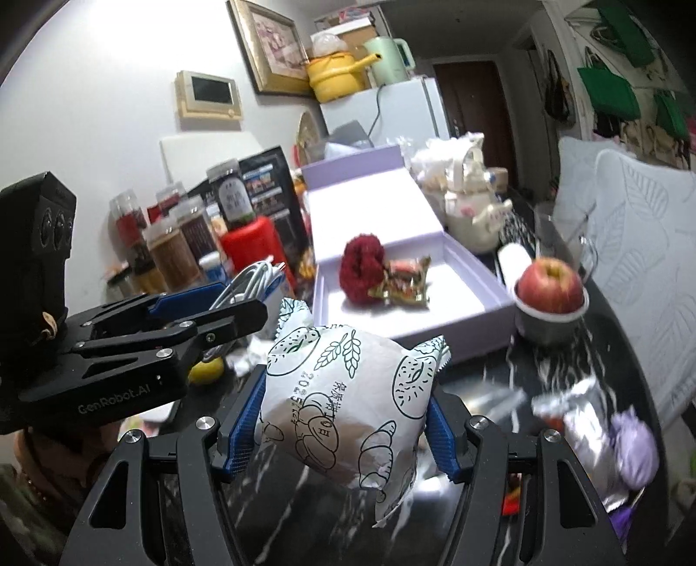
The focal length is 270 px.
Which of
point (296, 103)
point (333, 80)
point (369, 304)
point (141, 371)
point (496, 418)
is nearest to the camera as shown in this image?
point (141, 371)

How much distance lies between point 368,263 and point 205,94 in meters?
0.635

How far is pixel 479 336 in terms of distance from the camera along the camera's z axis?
249mm

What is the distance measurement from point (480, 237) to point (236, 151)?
647 millimetres

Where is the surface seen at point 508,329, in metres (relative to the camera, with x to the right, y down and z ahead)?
(0.178, 0.034, 0.247)

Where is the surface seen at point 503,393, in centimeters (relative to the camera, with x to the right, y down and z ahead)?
(12.1, 7.3, 16.7)

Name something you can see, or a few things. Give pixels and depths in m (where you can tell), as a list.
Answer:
- box (435, 279): 0.402 m
- cream teapot (470, 217): 0.384 m
- metal bowl (550, 329): 0.209 m
- snack wrapper (403, 279): 0.358 m
- white bread packet (348, 391): 0.082 m
- purple pouch (630, 444)

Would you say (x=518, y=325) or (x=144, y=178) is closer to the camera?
(x=518, y=325)

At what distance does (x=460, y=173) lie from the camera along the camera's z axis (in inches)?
14.07

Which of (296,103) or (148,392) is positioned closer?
(148,392)

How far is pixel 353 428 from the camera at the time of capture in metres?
0.077

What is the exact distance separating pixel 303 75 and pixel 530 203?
2888 mm

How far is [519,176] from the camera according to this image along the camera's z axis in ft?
9.330

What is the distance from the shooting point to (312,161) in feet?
2.370

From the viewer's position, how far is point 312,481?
0.195 m

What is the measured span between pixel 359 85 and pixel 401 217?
85.6 centimetres

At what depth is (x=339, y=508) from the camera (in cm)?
16.8

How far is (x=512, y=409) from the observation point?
15.5 cm
